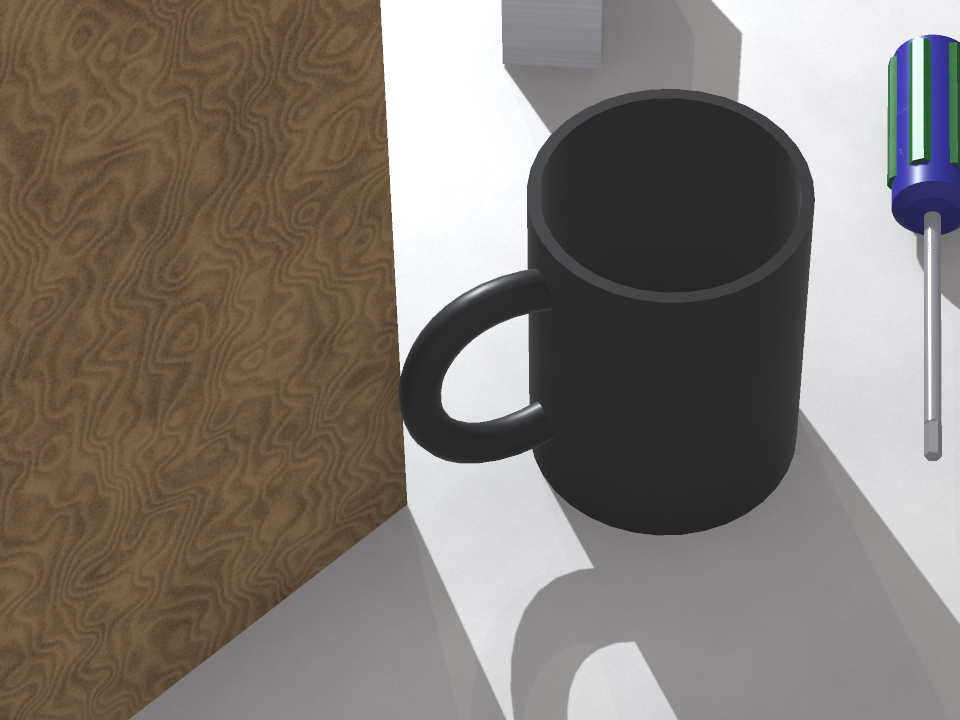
> Tell me how far it is between the spot at <412, 210> and the mug located at <634, 362>. Report lengths in cm. No need to be exact. Answer in JSON.
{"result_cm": 13}
> The screwdriver located at <926, 182> is how far from the camera (cm)? No need to be exact. Answer in JSON.
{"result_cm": 95}
> How far off is the mug located at <634, 362> from whoever took this picture (cm)? No need to be exact. Answer in JSON.
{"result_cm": 86}
> What's the depth of the spot at <449, 9> in this frame (cm)? No need to be exact. Answer in JSON.
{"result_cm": 102}
> Check whether the distance from the camera to the spot at <441, 495> exceeds 39 centimeters. Answer in JSON.
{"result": true}
> What's the z-distance of the spot at <412, 210> from the camera (cm)? No need to be exact. Answer in JSON.
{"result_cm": 98}
